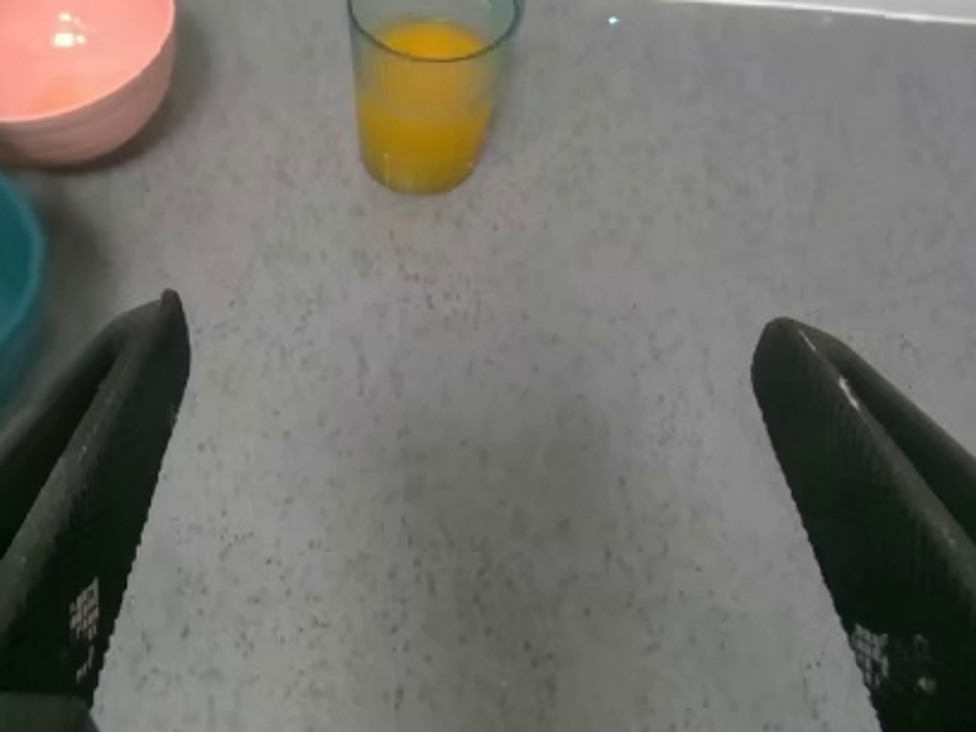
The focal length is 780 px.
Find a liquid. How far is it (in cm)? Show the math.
Position in the image: (423, 99)
Edges: (426, 20), (426, 190)
Span in the image = 190 - 20 = 170 px
Real span ≈ 9.0 cm
Depth = focal length × real span / span in the image = 780 × 9.0 / 170 = 41.3 cm
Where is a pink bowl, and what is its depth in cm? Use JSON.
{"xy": [29, 37], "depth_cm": 46.4}
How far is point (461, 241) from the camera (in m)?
0.445
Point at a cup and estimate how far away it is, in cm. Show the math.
Position in the image: (435, 1)
Edges: (353, 69), (502, 69)
Span in the image = 502 - 353 = 149 px
Real span ≈ 7.3 cm
Depth = focal length × real span / span in the image = 780 × 7.3 / 149 = 38.2 cm
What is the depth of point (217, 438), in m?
0.387
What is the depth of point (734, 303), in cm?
43.5
